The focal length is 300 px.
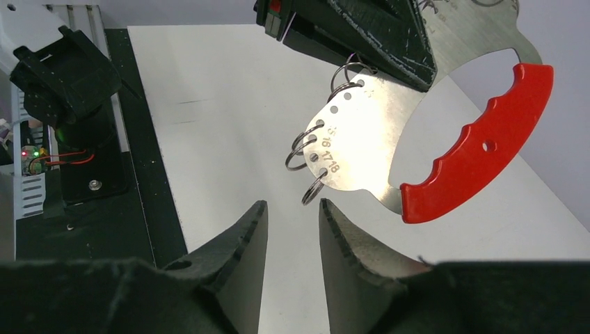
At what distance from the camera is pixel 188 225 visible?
38.4 centimetres

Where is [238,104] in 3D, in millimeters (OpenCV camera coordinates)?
(-97, -111, 517)

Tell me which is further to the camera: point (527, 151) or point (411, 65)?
point (527, 151)

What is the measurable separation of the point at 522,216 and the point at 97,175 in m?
0.706

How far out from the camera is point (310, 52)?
17.3cm

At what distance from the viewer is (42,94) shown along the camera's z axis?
0.992 feet

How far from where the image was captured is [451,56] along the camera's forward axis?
0.155 m

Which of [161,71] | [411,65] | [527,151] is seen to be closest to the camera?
[411,65]

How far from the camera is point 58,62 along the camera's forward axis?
304mm

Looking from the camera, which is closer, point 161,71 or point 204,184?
point 204,184

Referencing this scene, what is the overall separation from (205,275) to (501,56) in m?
0.785

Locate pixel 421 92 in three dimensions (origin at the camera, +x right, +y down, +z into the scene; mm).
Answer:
(67, -41, 159)

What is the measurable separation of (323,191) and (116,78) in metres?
0.311

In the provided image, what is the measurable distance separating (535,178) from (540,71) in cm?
61.1

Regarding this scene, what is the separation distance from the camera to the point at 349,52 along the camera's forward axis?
15.9cm

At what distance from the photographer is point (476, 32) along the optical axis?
15.3 cm

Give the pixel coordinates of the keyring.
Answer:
(356,134)

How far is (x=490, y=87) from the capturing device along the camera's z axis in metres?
0.677
